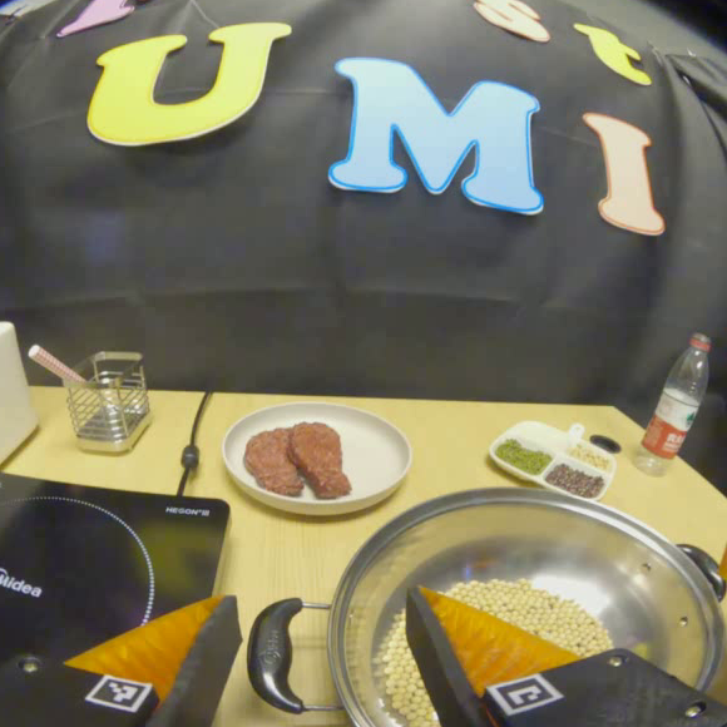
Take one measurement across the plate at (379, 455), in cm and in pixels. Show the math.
True size ≈ 21.7 cm
Edges: (224, 458), (411, 458)
Size in pixels = 411 − 224 = 187 px
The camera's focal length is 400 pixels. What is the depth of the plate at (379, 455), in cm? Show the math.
Depth = focal length × true size ÷ size in pixels = 400 × 21.7 ÷ 187 = 46.4 cm
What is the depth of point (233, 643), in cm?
13.4
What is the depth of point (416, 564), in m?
0.27
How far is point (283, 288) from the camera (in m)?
0.60
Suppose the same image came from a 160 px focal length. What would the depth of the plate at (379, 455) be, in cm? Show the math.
Depth = focal length × true size ÷ size in pixels = 160 × 21.7 ÷ 187 = 18.6 cm
